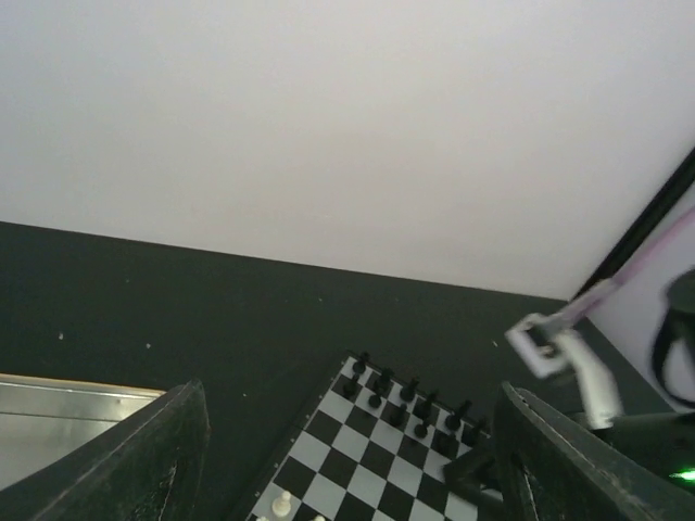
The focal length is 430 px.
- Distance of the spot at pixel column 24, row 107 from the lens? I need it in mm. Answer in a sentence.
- As far as I can tell, the spot at pixel column 24, row 107 is 499 mm from the camera.
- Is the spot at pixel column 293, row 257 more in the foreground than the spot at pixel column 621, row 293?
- Yes.
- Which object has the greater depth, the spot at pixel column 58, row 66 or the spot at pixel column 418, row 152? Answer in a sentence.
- For the spot at pixel column 58, row 66 versus the spot at pixel column 418, row 152, the deeper object is the spot at pixel column 418, row 152.
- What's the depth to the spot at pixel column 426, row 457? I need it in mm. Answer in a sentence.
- Seen from the camera, the spot at pixel column 426, row 457 lies at a depth of 452 mm.
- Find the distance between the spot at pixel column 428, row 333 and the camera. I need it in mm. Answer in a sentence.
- The picture puts the spot at pixel column 428, row 333 at a depth of 655 mm.
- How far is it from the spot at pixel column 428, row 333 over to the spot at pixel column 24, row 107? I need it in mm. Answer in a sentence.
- The distance of the spot at pixel column 428, row 333 from the spot at pixel column 24, row 107 is about 606 mm.
